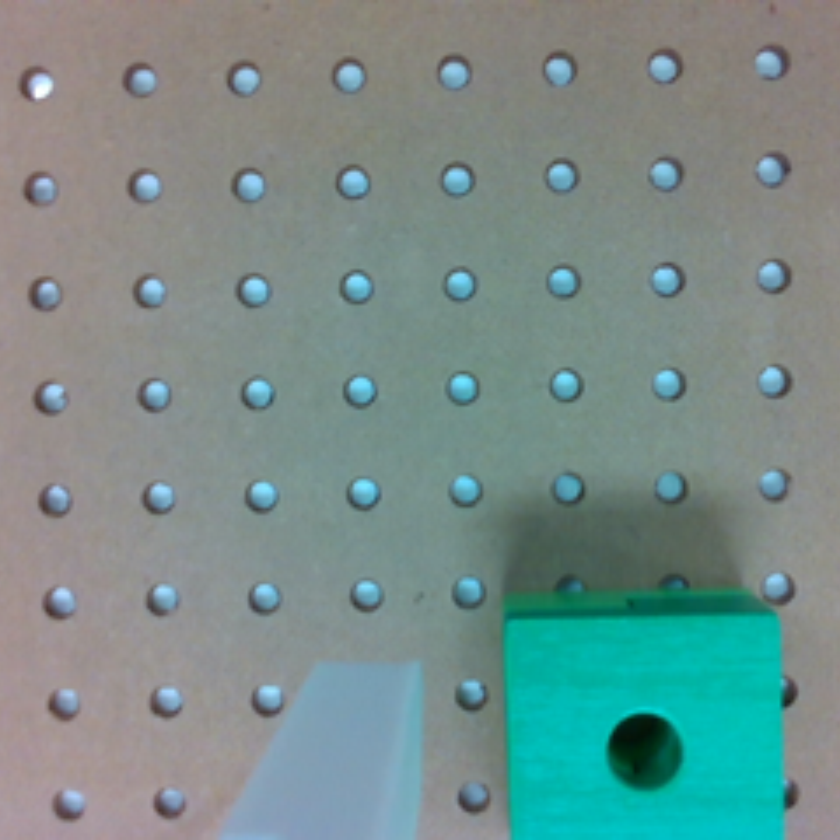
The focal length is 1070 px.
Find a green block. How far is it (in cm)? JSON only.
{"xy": [645, 715], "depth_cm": 25.7}
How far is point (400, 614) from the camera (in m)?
0.27
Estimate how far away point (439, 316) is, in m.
0.26
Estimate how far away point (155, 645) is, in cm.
26.7
